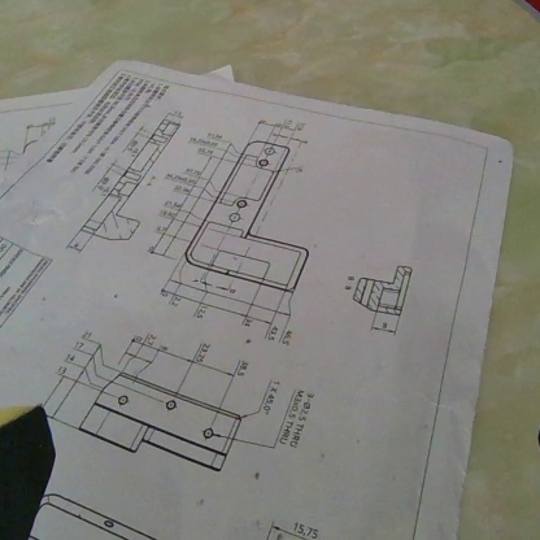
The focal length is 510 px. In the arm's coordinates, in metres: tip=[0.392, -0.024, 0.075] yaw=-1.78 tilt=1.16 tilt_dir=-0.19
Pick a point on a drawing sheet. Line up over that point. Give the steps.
Drawing sheet: at (234, 281)
Where the gripper would land: (308, 510)
Gap right in the picture ≈ -0.025 m
Gap up in the picture ≈ 0.078 m
Picture right, in the arm's axes = (cos(yaw), sin(yaw)) = (cos(-1.78), sin(-1.78)) = (-0.208, -0.978)
Picture up, in the arm's axes = (-sin(yaw), cos(yaw)) = (0.978, -0.208)
Move = gap right × picture right + gap up × picture up = -0.025 × (-0.208, -0.978) + 0.078 × (0.978, -0.208) = (0.081, 0.008) m
Target = tip + move = (0.392, -0.024) + (0.081, 0.008) = (0.473, -0.016) m
Length of the move = √(0.081² + 0.008²) = 0.081 m
Already lined up (within 0.02 m)? 0.081 ≥ 0.02, so no
